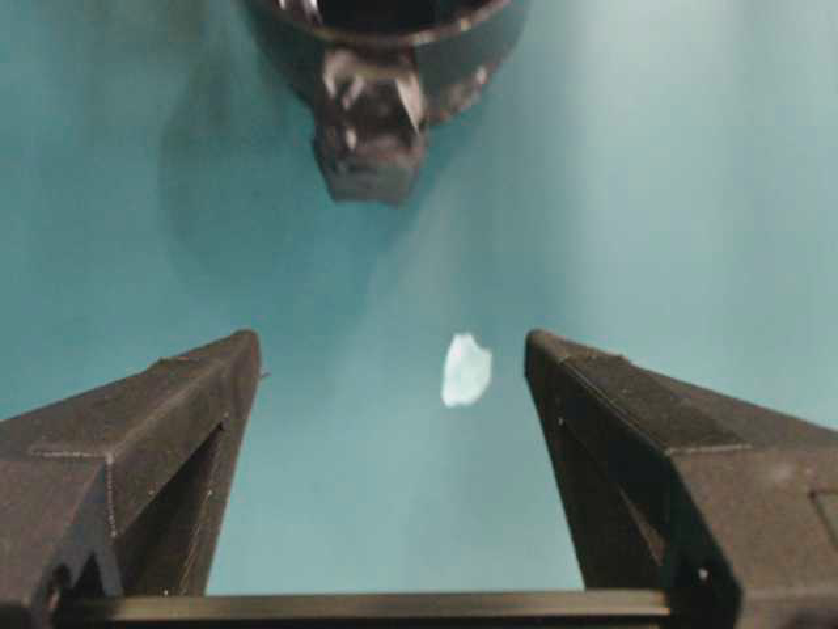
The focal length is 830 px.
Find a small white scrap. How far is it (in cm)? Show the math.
Location: (466, 370)
Edge pixels: (463, 407), (471, 334)
Size in the image = sqrt((471 - 463)^2 + (407 - 334)^2) = 73 px
True size: about 1.8 cm
Depth = focal length * true size / size in the image = 830 * 1.8 / 73 = 20.5 cm
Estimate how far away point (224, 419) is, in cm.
13.9
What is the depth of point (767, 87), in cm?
21.8
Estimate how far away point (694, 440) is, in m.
0.101
